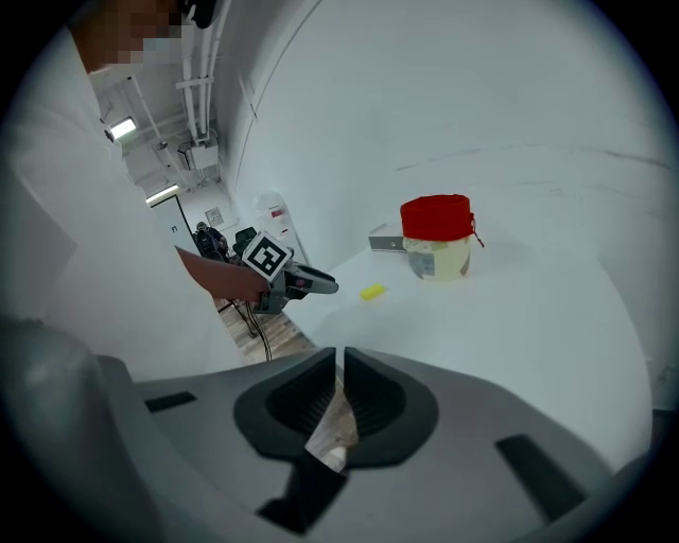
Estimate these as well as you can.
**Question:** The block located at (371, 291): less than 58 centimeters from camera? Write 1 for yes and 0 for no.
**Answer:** 1

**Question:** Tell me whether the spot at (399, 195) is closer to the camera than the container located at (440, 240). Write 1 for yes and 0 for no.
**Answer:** 0

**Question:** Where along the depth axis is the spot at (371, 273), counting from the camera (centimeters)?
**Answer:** 53.1 centimeters

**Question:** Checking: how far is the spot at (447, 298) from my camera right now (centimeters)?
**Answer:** 31.6 centimeters

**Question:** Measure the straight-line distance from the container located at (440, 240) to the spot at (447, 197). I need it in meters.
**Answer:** 0.182 meters

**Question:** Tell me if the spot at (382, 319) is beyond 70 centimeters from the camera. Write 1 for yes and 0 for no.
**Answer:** 0

